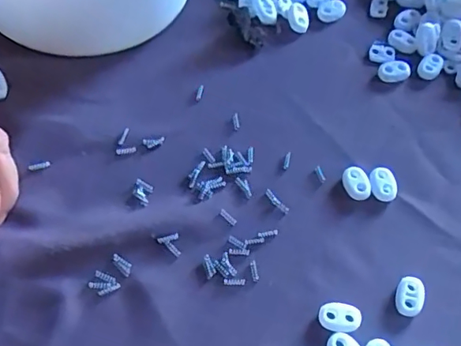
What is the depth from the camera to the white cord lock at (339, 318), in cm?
27.3
